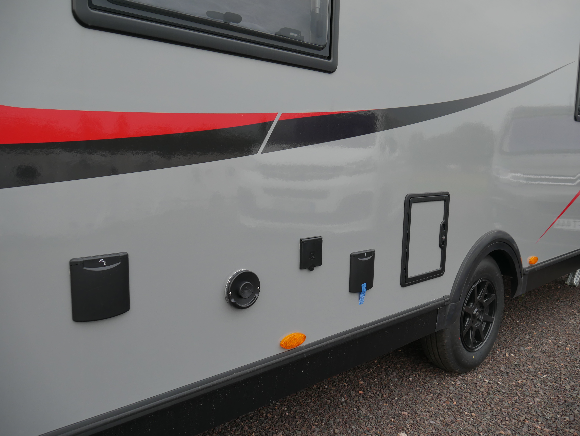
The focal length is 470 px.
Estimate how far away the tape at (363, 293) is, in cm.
169.1
